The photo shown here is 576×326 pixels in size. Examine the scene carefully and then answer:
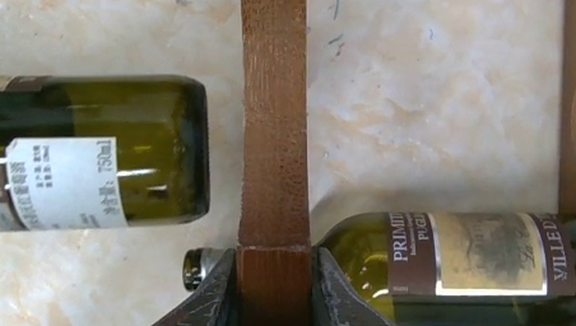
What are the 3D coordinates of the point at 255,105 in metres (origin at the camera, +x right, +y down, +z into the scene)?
(-0.008, -0.013, 0.130)

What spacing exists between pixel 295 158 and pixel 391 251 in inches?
7.73

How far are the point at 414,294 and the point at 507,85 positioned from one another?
16.7 cm

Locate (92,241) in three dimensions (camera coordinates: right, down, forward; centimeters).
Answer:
(-13.2, 5.3, 37.1)

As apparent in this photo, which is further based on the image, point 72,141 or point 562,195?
point 562,195

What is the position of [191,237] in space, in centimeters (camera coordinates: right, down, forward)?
(-6.5, 5.1, 37.3)

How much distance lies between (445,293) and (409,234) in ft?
0.123

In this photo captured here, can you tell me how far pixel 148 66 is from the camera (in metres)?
0.367

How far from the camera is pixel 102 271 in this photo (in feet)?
1.220

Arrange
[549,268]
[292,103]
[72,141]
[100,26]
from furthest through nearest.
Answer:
[100,26], [549,268], [72,141], [292,103]

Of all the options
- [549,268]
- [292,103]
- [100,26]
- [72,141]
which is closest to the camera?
[292,103]

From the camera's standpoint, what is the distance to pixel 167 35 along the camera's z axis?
14.45 inches

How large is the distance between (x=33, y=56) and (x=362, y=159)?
0.748 ft

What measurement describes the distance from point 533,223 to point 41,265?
31.7 centimetres

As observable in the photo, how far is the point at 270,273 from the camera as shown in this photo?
0.114 meters

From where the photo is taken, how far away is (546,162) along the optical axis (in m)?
0.382

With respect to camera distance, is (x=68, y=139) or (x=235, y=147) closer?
(x=68, y=139)

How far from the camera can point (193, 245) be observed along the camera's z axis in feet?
1.225

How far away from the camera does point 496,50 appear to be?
1.235 ft

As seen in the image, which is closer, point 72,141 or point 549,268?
point 72,141

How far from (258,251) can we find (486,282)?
22.3 cm

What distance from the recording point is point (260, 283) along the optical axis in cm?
11.4

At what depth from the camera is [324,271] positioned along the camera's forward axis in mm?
120
